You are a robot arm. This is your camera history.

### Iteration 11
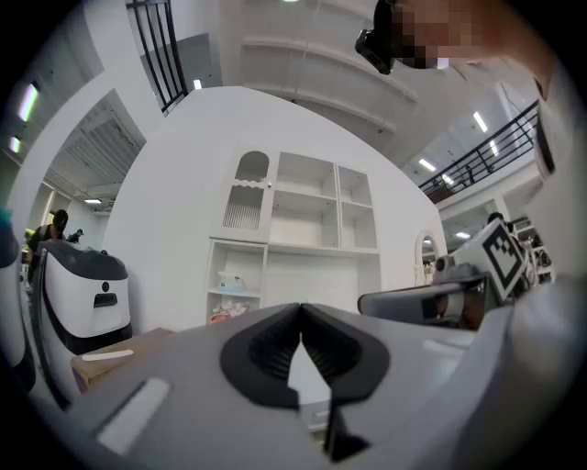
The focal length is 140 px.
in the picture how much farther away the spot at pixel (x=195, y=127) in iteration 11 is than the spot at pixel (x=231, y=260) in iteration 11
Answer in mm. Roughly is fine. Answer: 217 millimeters.

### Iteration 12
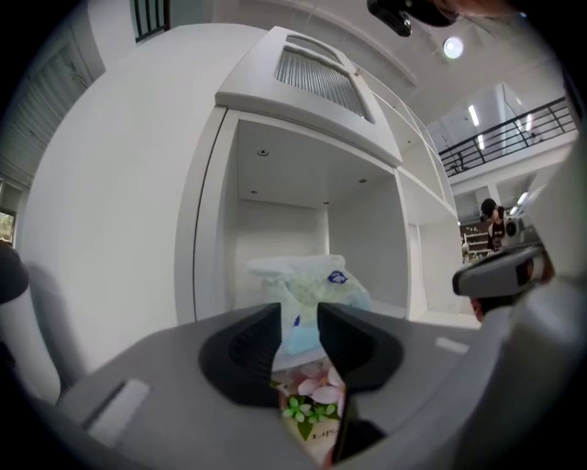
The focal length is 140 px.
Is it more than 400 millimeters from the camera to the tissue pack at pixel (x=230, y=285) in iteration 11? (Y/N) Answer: Y
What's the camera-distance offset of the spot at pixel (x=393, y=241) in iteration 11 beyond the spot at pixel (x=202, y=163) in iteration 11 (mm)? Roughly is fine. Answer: 203 millimeters behind.
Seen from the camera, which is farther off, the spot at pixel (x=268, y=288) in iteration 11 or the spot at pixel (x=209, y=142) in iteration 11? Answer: The more distant is the spot at pixel (x=209, y=142) in iteration 11.
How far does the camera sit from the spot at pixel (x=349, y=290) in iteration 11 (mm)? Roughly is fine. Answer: The camera is 956 millimeters from the spot at pixel (x=349, y=290) in iteration 11.
